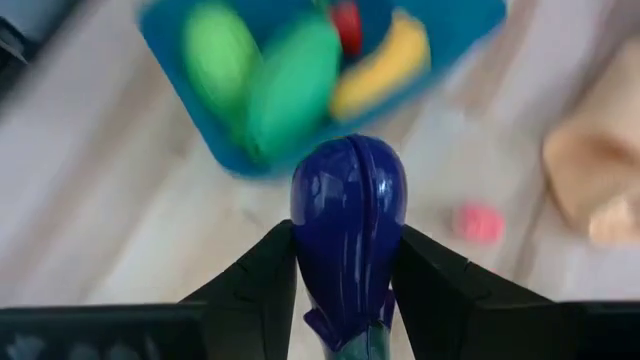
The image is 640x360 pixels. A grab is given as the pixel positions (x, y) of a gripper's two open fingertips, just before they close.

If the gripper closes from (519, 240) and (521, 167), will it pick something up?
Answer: No

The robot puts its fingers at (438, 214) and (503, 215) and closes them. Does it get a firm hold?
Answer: Yes

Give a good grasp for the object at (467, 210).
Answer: [[467, 257], [475, 193]]

